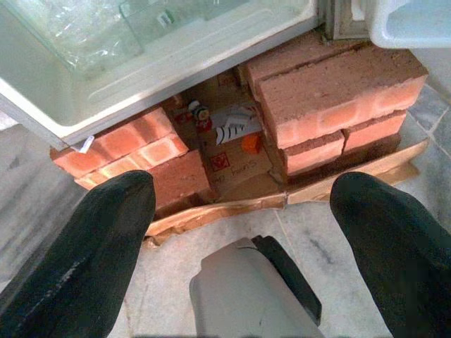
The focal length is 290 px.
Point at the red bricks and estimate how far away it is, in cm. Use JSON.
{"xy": [331, 91], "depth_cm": 37.5}
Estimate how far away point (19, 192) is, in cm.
71.3
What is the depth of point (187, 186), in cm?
51.1
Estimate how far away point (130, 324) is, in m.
0.49
